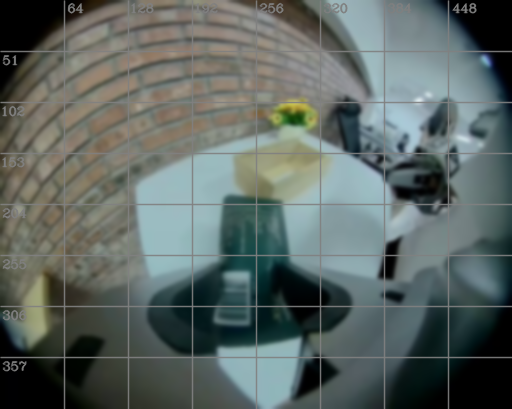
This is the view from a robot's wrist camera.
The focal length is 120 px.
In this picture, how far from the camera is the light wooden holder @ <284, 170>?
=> approximately 0.34 m
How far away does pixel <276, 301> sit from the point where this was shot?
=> approximately 0.09 m
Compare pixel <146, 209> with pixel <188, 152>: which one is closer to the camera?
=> pixel <146, 209>
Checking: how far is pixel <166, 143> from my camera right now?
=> approximately 0.30 m
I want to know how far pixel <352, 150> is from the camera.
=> approximately 0.91 m
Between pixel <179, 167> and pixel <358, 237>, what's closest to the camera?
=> pixel <358, 237>
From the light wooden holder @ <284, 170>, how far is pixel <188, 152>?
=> approximately 0.33 m
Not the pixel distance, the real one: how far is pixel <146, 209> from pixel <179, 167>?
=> approximately 0.17 m
